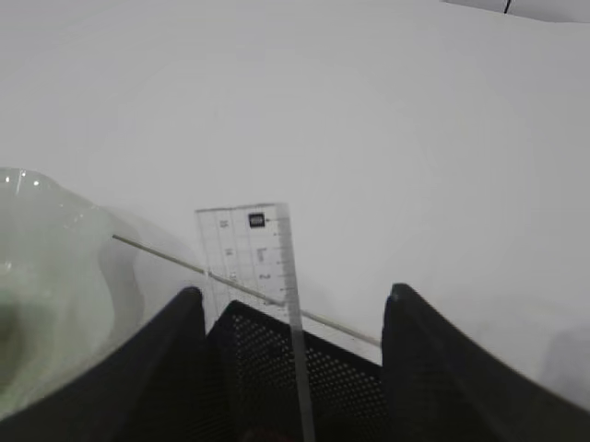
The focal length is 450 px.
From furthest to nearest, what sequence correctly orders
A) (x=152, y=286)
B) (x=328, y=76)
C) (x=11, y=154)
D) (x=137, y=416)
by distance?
(x=328, y=76) > (x=11, y=154) > (x=152, y=286) > (x=137, y=416)

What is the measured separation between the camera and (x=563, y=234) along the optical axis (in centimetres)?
34.3

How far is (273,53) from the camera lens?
54.0 centimetres

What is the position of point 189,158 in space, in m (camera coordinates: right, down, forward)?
(-0.094, -0.039, 0.395)

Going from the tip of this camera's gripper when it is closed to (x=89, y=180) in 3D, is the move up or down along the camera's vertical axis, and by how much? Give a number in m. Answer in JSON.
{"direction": "up", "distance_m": 0.043}

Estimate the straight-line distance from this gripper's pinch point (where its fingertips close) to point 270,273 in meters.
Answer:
0.029

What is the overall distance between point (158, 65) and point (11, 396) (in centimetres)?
37.2

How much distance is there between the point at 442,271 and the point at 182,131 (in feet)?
0.854

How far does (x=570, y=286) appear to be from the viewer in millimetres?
308

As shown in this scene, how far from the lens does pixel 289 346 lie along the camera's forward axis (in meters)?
0.159

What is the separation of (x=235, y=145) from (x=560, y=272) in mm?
276

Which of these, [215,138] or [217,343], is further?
[215,138]

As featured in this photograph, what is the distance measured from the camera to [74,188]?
36.3 centimetres

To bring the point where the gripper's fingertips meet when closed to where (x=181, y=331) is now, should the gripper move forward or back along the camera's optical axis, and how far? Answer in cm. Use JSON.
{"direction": "back", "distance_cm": 2.6}

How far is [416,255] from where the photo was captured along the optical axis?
324mm

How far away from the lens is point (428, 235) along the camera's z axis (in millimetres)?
339

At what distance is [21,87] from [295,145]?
0.962 ft

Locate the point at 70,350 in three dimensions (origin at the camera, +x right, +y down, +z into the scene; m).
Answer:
(-0.125, 0.081, 0.252)

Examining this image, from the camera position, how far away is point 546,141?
16.90 inches

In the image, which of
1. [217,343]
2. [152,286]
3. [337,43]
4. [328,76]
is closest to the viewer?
[217,343]

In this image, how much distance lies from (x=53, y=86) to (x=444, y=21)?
49.4 centimetres

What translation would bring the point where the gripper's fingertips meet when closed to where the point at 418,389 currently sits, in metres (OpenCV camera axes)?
(0.026, 0.013, -0.027)

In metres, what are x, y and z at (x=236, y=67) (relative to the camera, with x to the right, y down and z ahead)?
(-0.069, -0.153, 0.513)

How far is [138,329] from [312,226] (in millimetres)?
139

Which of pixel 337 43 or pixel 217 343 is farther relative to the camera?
pixel 337 43

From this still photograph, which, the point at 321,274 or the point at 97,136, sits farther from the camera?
the point at 97,136

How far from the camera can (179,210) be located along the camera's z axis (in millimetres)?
349
